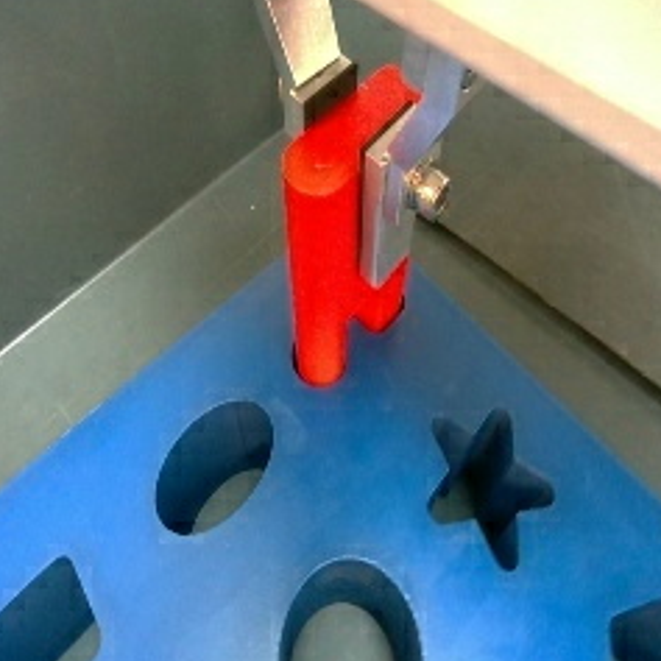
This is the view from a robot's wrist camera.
Is the gap between the camera and the spot at pixel [595, 68] smaller than 30 mm? Write 1 for yes and 0 for no. -> 0
What distance separates the spot at pixel [397, 241] from the camera? Tell me briefly. -> Around 138 mm.
What's nearer the camera in this picture, the spot at pixel [461, 257] or the spot at pixel [202, 444]? Tell me briefly. -> Going with the spot at pixel [202, 444].
Work out how far the spot at pixel [230, 573] is from the spot at pixel [595, 68]. Tell me briefly. -> About 133 mm.
Say the depth of the spot at pixel [285, 464]. Tell me briefly. -> Maybe 154 mm.
Give me the depth of the spot at pixel [4, 637]. Answer in a sentence. -> Its depth is about 135 mm.
Estimate the distance from the camera to the spot at pixel [230, 573]. Tell me briefly. -> Roughly 136 mm from the viewpoint.
